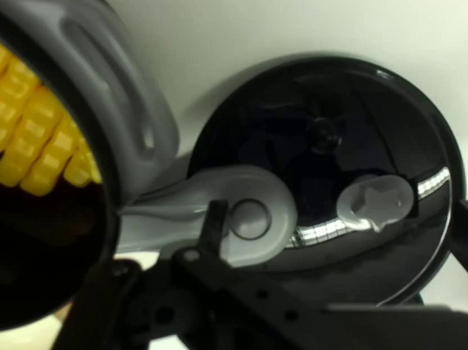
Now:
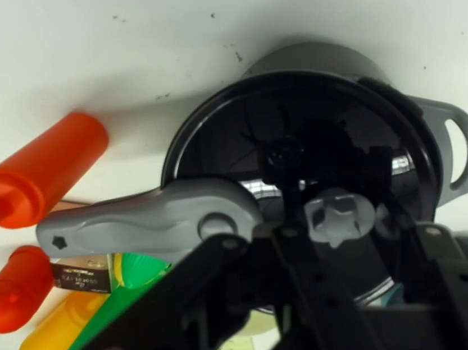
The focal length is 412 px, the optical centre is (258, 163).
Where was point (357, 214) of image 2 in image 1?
moved
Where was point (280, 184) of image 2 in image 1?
moved
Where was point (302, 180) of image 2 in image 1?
moved
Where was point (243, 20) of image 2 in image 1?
out of view
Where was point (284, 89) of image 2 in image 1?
moved
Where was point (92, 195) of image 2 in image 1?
out of view
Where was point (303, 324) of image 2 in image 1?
on the gripper
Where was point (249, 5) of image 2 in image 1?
out of view
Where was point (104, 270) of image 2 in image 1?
out of view
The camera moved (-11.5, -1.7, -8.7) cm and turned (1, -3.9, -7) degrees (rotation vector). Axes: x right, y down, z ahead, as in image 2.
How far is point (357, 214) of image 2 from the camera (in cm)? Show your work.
In image 1: it moved, so can't triangulate
Depth ≈ 15.9 cm
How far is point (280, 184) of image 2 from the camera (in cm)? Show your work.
In image 1: it moved, so can't triangulate
Depth ≈ 18.5 cm
